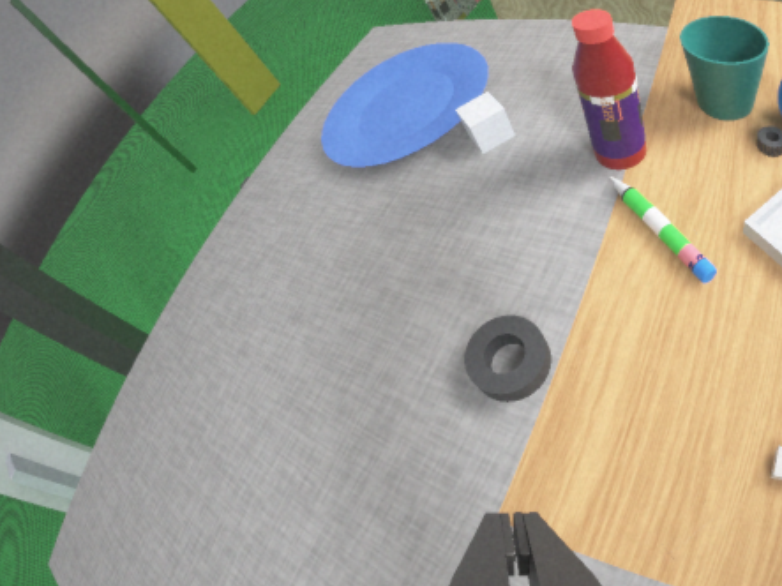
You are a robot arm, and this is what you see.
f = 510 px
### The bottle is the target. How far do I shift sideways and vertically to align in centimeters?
Approximately 9.5 centimeters to the right and 20.9 centimeters up.

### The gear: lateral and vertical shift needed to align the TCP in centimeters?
25.4 centimeters to the right and 19.0 centimeters up in the tool frame.

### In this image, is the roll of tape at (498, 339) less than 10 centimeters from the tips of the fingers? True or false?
False

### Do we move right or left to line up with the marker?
Going by the photo, right.

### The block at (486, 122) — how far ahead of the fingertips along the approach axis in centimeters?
About 37.2 centimeters along the axis.

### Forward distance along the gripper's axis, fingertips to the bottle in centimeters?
Approx. 25.4 centimeters.

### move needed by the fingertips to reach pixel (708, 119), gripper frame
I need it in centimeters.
21.6 centimeters to the right, 22.0 centimeters up and 32.4 centimeters forward to reach pixel (708, 119).

